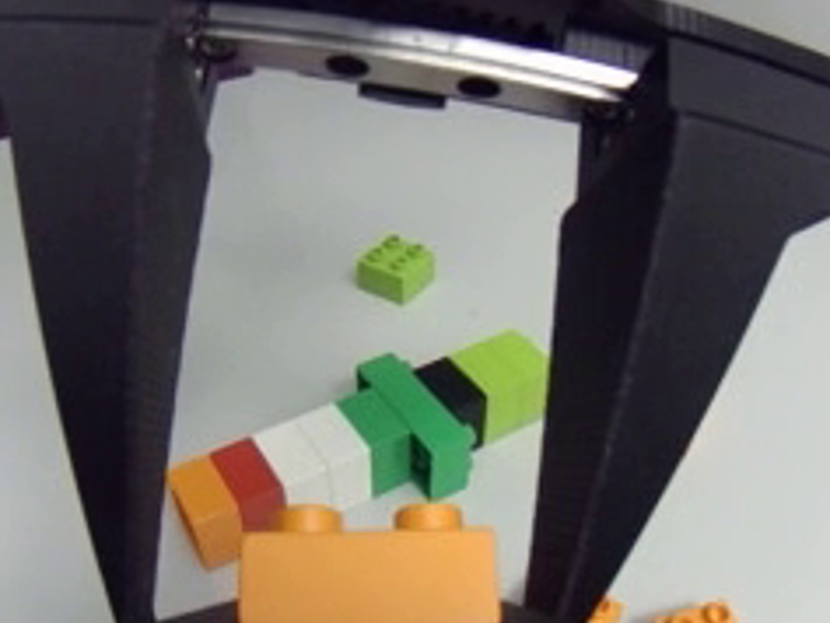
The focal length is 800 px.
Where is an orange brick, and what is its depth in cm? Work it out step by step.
Pixel: (365, 603)
Edges: (239, 603), (499, 603)
Apparent size = 499 - 239 = 260 px
Actual size ≈ 3.3 cm
Distance = focal length * actual size / apparent size = 800 * 3.3 / 260 = 10.2 cm
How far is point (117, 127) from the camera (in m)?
0.085
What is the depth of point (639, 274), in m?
0.094
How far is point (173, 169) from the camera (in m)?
0.099
